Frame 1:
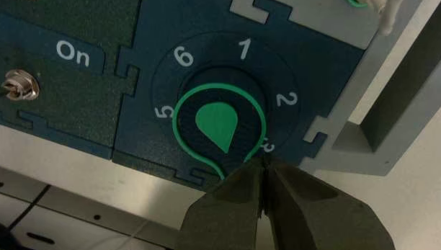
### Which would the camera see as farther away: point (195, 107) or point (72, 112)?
point (72, 112)

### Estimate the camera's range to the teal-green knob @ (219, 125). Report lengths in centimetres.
13.2

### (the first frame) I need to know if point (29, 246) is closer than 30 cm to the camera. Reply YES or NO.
NO

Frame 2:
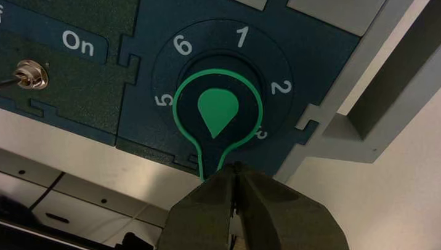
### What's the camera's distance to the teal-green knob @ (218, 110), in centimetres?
11.7

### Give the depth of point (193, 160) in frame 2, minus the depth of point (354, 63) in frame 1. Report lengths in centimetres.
3.0

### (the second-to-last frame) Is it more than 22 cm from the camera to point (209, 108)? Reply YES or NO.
NO

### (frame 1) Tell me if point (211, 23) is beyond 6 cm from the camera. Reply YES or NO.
YES

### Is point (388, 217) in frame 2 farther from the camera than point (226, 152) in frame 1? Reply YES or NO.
YES

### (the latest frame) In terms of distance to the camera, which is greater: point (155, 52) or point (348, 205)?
point (348, 205)

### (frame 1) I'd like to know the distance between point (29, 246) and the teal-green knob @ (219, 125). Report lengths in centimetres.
49.7

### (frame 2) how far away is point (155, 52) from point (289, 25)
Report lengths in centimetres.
6.3

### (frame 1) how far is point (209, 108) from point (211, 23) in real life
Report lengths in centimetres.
3.6

